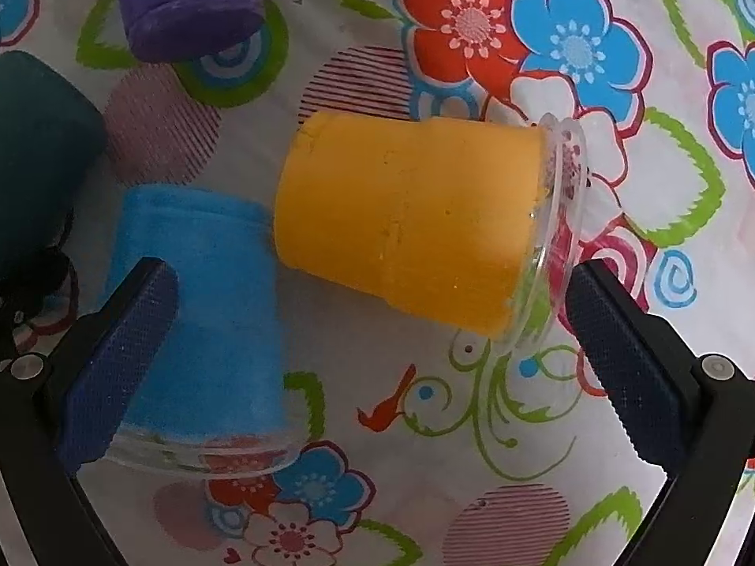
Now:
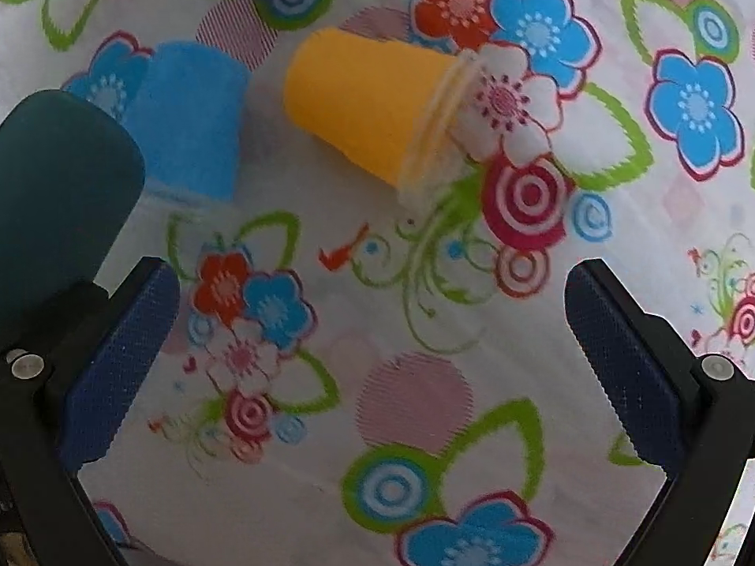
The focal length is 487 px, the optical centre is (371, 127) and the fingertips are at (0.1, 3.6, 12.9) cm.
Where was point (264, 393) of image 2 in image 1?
out of view
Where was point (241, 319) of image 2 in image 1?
[277, 504]
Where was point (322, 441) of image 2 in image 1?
out of view
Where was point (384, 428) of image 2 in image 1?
[477, 562]
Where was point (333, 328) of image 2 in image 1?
[396, 490]
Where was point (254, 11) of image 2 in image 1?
[178, 84]
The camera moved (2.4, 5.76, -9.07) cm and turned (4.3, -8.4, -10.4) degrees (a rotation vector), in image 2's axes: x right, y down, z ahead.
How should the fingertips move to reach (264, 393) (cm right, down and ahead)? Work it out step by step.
Same point in image 1: out of view, so can't triangulate
Depth ≈ 22.7 cm
Right of the camera ≈ -5.7 cm
Down from the camera ≈ 14.2 cm
From the fingertips = (right, down, depth) - fingertips = (-5.7, 14.2, 22.7) - (0.1, 3.6, 12.9) = (-5.8, 10.6, 9.8) cm
If I closed now, would that point be between the fingertips? no
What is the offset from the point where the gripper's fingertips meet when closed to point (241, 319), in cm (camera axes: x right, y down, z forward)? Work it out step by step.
Same point in image 1: (277, 504)
Lens distortion: too large to triangulate
Depth ≈ 24.0 cm
Right of the camera ≈ -7.0 cm
Down from the camera ≈ 10.3 cm
From the fingertips = (right, down, depth) - fingertips = (-7.0, 10.3, 24.0) - (0.1, 3.6, 12.9) = (-7.1, 6.7, 11.1) cm
If I closed now, would that point be between the fingertips? no
